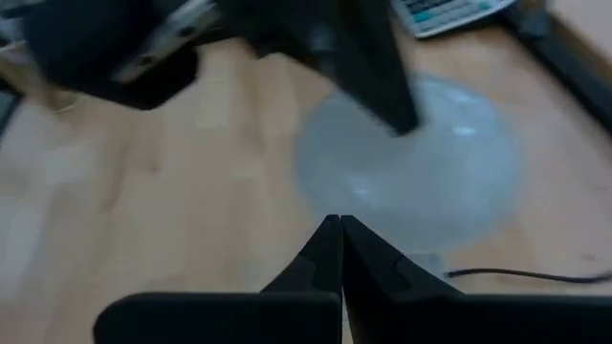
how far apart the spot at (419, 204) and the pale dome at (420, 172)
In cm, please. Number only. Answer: 3.6
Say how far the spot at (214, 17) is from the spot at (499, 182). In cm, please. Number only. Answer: 28.5
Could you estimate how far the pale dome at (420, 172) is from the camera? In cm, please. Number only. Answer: 31.1
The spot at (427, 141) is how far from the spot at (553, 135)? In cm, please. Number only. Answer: 12.3
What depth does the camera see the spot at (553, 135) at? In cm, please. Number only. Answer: 31.4
